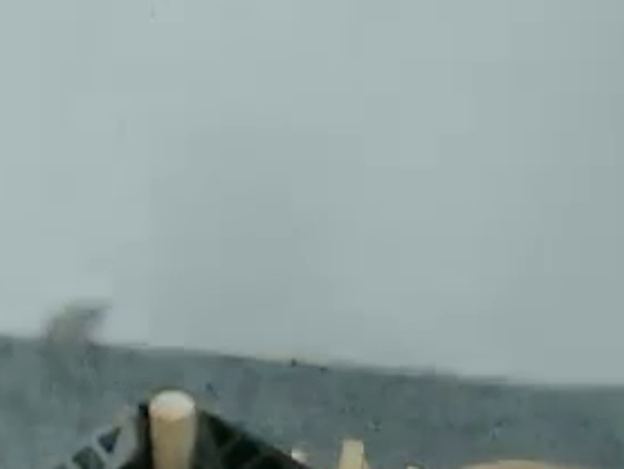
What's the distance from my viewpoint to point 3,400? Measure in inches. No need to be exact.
I'd say 17 inches.
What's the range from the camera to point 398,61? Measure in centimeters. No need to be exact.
Roughly 41 centimeters.
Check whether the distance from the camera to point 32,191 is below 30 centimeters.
no
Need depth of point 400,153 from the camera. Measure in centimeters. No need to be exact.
Roughly 44 centimeters.
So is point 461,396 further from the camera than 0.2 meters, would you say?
yes
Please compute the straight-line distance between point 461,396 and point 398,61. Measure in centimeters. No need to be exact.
My estimate is 17 centimeters.
